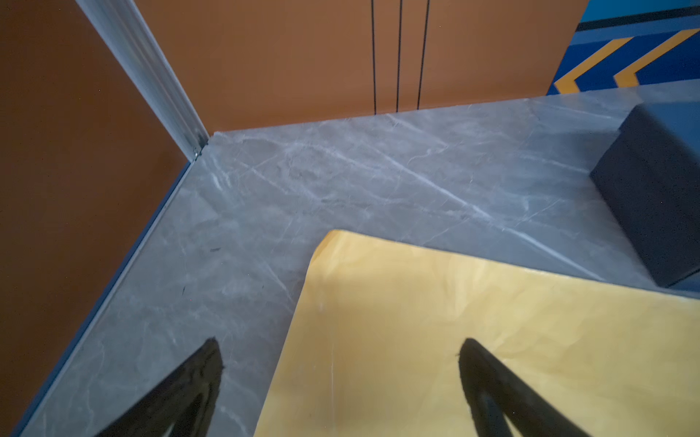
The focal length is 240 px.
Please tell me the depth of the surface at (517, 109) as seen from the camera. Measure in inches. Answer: 14.2 in
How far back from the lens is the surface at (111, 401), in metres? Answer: 0.194 m
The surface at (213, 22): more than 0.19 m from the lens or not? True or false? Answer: true
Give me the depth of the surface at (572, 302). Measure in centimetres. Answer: 19.2 cm
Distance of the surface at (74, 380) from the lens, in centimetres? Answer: 20.8 cm
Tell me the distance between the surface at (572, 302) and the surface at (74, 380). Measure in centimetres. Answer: 41.4 cm
